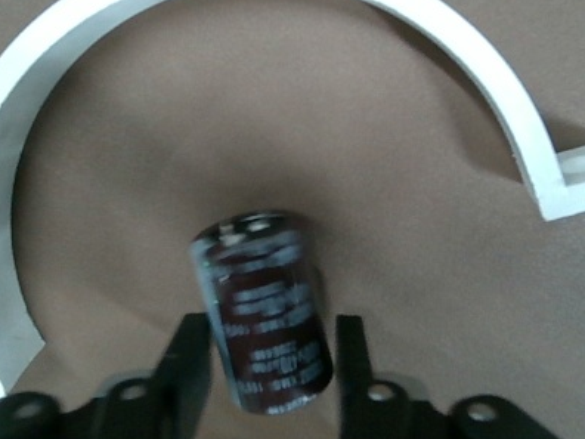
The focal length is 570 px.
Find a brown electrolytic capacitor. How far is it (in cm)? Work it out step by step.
Pixel: (254, 274)
Opposite edges: (238, 216), (293, 409)
Size in pixels = sqrt((293 - 238)^2 + (409 - 216)^2) = 201 px
True size ≈ 5.2 cm
Depth = focal length * true size / size in pixels = 570 * 5.2 / 201 = 14.7 cm
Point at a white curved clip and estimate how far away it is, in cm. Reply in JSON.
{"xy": [579, 181], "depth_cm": 13.9}
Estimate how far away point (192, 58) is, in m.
0.15
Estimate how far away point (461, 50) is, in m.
0.14
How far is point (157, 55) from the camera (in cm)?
15.4
